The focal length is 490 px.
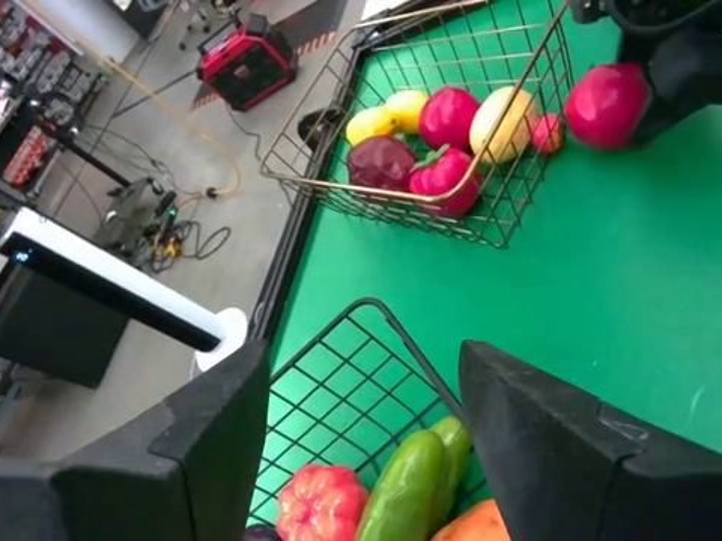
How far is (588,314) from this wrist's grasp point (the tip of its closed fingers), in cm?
33.1

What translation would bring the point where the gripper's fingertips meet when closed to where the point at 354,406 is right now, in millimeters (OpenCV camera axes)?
(-8, 107, 346)

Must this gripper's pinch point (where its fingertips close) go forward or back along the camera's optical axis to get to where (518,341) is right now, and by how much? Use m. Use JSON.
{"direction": "forward", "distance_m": 0.301}

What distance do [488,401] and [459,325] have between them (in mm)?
367

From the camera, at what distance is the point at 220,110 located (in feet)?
11.402

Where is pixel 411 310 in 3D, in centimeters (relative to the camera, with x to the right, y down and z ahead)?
(4.9, 4.0, 49.0)

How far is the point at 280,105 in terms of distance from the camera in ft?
9.671

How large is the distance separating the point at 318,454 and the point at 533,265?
265 mm

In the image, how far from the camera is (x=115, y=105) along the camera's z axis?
4686mm

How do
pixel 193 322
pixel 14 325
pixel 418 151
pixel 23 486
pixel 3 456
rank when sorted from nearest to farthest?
pixel 23 486, pixel 418 151, pixel 193 322, pixel 14 325, pixel 3 456

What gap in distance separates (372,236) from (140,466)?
0.527 meters

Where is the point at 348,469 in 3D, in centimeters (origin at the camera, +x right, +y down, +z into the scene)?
(-1.1, 16.7, 40.6)

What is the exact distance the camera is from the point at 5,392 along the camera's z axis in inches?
120.89

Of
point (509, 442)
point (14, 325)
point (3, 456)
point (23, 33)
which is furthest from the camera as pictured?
point (23, 33)

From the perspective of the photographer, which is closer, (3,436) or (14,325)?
(14,325)

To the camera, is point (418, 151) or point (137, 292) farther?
point (137, 292)

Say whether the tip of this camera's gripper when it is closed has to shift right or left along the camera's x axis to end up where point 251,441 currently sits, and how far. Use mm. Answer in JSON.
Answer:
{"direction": "left", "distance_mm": 21}

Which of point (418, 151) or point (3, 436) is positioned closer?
point (418, 151)

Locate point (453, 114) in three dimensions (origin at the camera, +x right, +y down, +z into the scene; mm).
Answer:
(95, -162, 516)

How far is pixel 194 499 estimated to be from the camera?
0.060 metres

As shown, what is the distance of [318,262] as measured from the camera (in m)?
0.610

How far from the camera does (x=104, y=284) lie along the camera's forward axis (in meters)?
1.708

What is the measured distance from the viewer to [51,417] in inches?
108.32

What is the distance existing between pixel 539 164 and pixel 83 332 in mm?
2743

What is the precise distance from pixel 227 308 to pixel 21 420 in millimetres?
1962

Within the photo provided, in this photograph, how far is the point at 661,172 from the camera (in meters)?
0.415

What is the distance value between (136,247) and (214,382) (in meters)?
3.439
